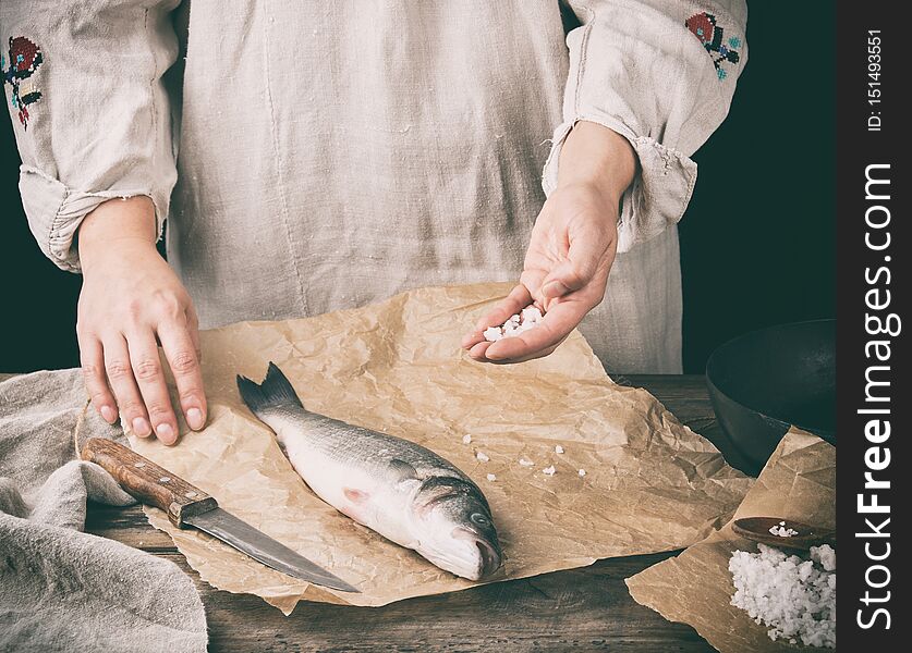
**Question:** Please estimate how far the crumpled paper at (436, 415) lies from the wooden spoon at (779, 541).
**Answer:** Roughly 37 cm

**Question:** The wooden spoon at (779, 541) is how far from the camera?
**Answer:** Roughly 106 cm

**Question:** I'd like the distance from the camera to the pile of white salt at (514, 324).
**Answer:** Roughly 121 cm

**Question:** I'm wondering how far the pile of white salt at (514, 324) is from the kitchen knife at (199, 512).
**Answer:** Roughly 31 cm

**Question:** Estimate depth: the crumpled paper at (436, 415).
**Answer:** Roughly 131 cm

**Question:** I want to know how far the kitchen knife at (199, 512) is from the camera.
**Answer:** Roughly 112 cm

